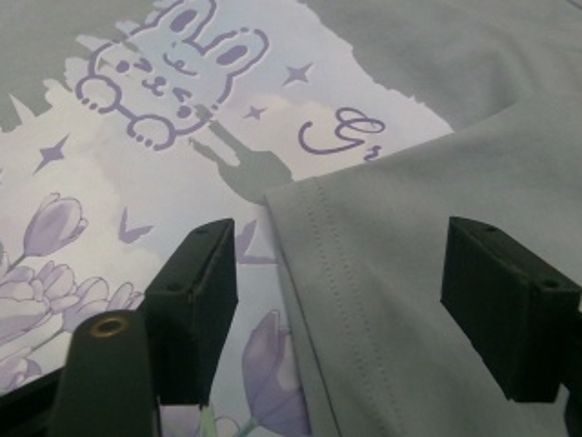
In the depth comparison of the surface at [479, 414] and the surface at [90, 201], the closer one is the surface at [479, 414].
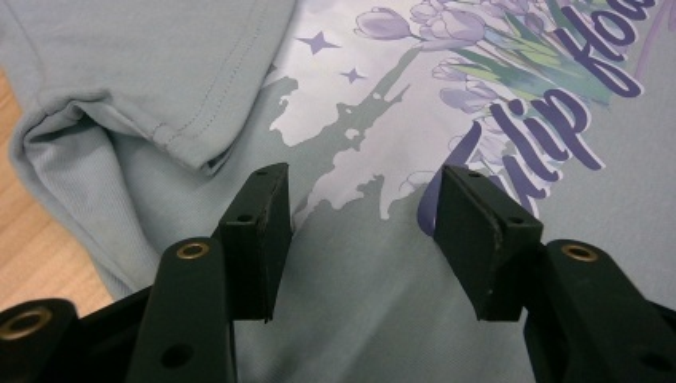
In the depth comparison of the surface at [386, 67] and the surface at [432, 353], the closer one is the surface at [432, 353].
